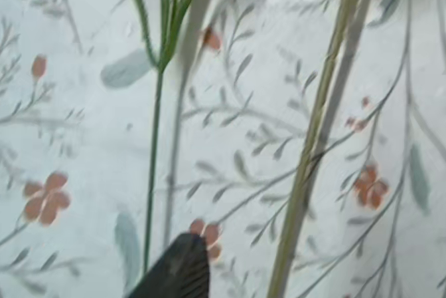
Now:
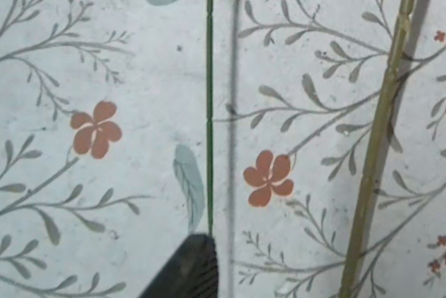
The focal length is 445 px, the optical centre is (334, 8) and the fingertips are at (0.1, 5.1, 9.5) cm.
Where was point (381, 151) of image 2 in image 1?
[297, 219]
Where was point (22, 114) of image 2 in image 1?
out of view
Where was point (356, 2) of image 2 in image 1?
[283, 92]
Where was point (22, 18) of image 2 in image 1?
out of view
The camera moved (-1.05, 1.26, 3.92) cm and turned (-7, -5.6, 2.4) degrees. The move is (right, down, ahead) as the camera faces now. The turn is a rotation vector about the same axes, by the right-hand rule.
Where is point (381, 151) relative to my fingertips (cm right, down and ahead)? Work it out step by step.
Same point in image 1: (297, 219)
Lens distortion: small
Without the rotation = (297, 219) rotated by (7, 5.6, -2.4) degrees = (349, 156)
Parallax in x = 349 - 381 = -32 px
Pixels from centre = 349 - 334 = 15 px
Depth = (focal length × move right - pixels from centre × move ahead) / parallax = (445 × (-1.05) - 15 × 3.92) / (-32) = (-467.25 - 58.8) / (-32) = -526.05 / (-32) = 16.4 cm
Right of the camera ≈ 1.7 cm
Down from the camera ≈ 4.9 cm
From the fingertips = (right, down, depth) - fingertips = (1.7, 4.9, 16.4) - (0.1, 5.1, 9.5) = (1.6, -0.2, 6.9) cm
Between the fingers? no
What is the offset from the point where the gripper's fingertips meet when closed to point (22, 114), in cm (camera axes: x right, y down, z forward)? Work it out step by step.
Same point in image 1: out of view, so can't triangulate
Estimated depth ≈ 15.9 cm
Right of the camera ≈ -11.2 cm
Down from the camera ≈ 3.5 cm
From the fingertips = (right, down, depth) - fingertips = (-11.2, 3.5, 15.9) - (0.1, 5.1, 9.5) = (-11.3, -1.6, 6.4) cm
Between the fingers? no
